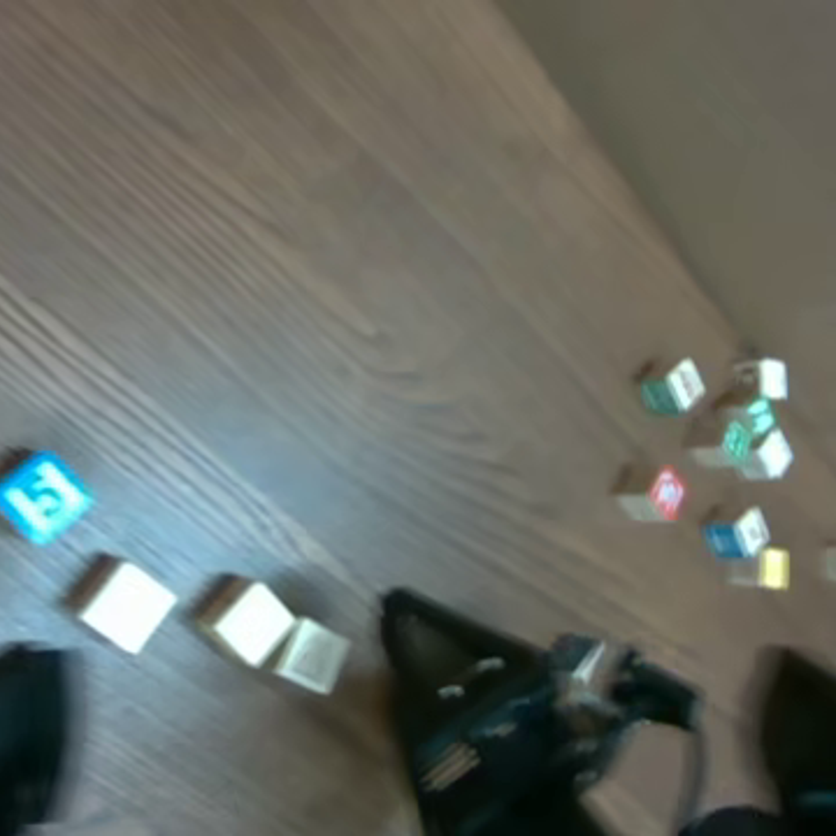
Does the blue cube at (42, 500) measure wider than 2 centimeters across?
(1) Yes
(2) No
1
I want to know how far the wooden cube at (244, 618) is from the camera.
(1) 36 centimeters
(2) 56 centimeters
1
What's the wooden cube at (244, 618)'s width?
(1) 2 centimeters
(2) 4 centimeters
2
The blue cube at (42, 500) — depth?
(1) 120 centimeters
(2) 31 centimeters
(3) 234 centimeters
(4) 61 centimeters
2
